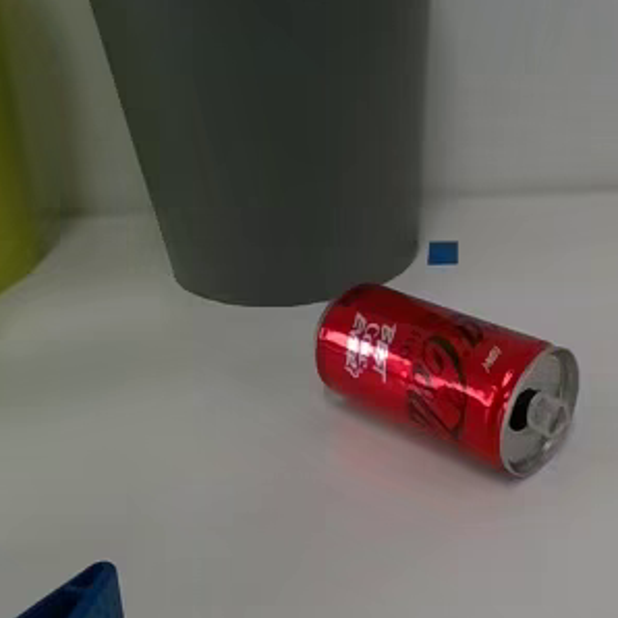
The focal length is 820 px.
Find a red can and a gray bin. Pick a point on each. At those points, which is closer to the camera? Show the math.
Red can: at (513, 403), depth ~ 29.8 cm
Gray bin: at (264, 46), depth ~ 38.7 cm
Compare the depths: 29.8 < 38.7
Closer: red can
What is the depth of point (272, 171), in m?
0.422
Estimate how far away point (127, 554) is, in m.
0.290
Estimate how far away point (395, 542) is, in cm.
29.2
